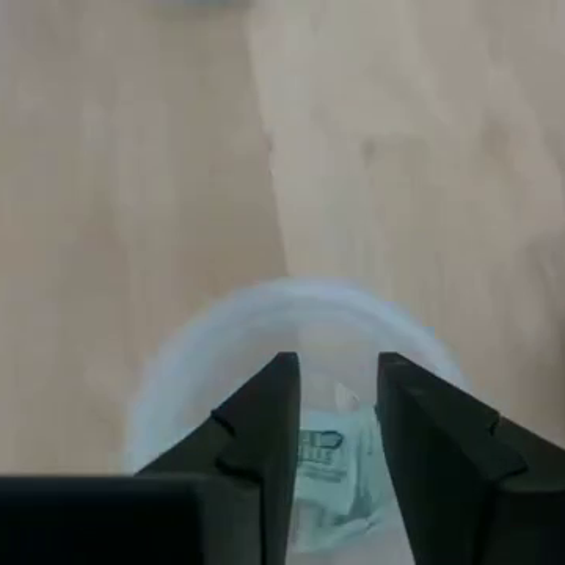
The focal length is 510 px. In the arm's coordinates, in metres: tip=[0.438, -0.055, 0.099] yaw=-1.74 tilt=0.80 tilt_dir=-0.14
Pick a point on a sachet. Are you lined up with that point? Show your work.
Sachet: pixel (328, 452)
Going straight down, the gripper lands at: (323, 437)
Gap right in the picture: about 0.001 m
Gap up in the picture: about -0.005 m
Picture right, in the arm's axes = (cos(yaw), sin(yaw)) = (cos(-1.74), sin(-1.74)) = (-0.168, -0.986)
Picture up, in the arm's axes = (-sin(yaw), cos(yaw)) = (0.986, -0.168)
Move = gap right * picture right + gap up * picture up = 0.001 * (-0.168, -0.986) + (-0.005) * (0.986, -0.168) = (-0.005, 0.000) m
Target = tip + move = (0.438, -0.055) + (-0.005, 0.000) = (0.433, -0.055) m
Length of the move = sqrt((-0.005)^2 + 0.000^2) = 0.005 m
Lined up (within 0.02 m)? 0.005 < 0.02, so yes
